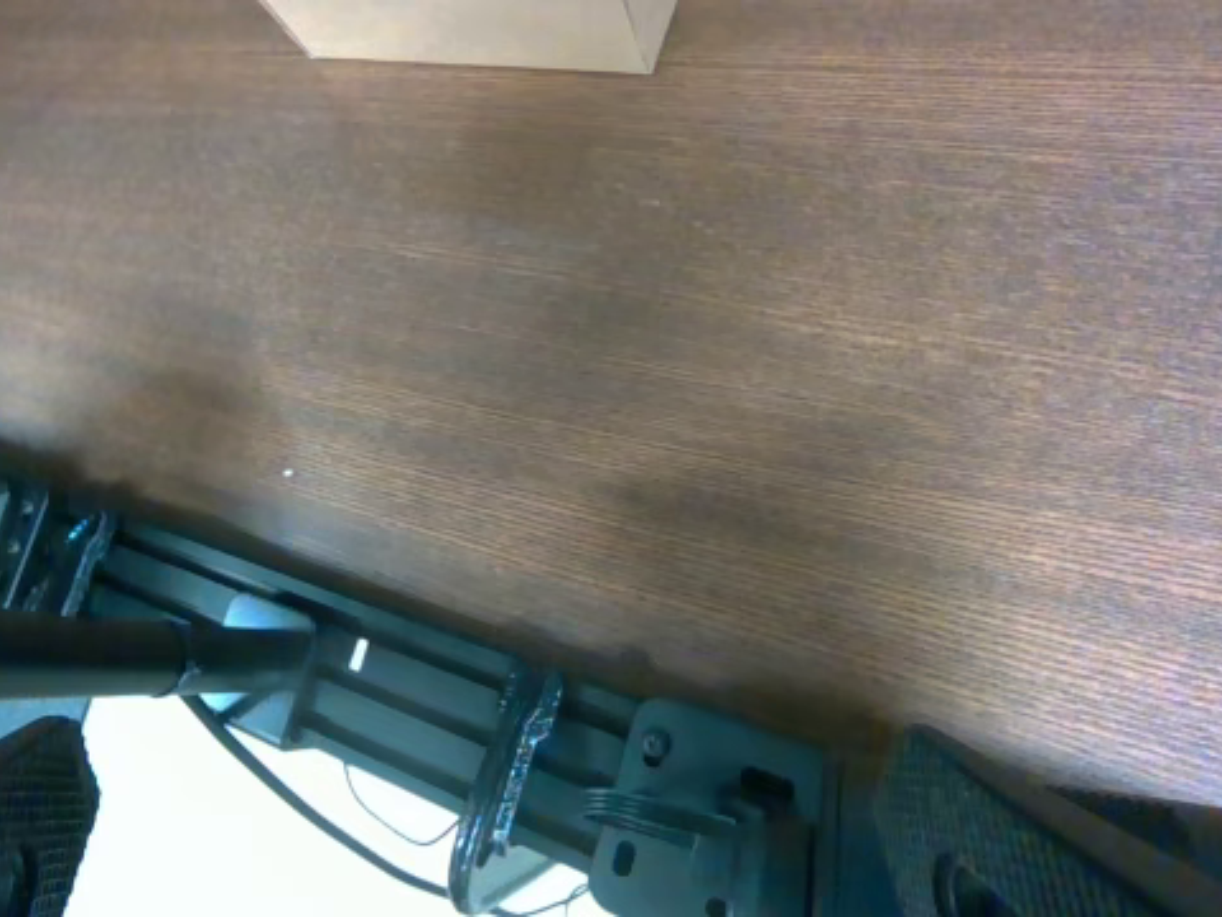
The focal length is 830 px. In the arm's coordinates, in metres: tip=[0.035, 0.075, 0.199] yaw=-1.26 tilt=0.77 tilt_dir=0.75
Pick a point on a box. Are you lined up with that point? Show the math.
Box: pixel (362, 39)
Spot straight below the gripper: (725, 700)
Gap right in the image ≈ -0.150 m
Gap up in the image ≈ 0.304 m
Image right, in the arm's axes = (cos(yaw), sin(yaw)) = (cos(-1.26), sin(-1.26)) = (0.306, -0.952)
Image up, in the arm's axes = (-sin(yaw), cos(yaw)) = (0.952, 0.306)
Move = gap right · image right + gap up · image up = -0.150 · (0.306, -0.952) + 0.304 · (0.952, 0.306) = (0.244, 0.236) m
Goal = tip + move = (0.035, 0.075) + (0.244, 0.236) = (0.279, 0.311) m
Distance to move = √(0.244² + 0.236²) = 0.339 m
Lined up (within 0.02 m)? 0.339 ≥ 0.02, so no
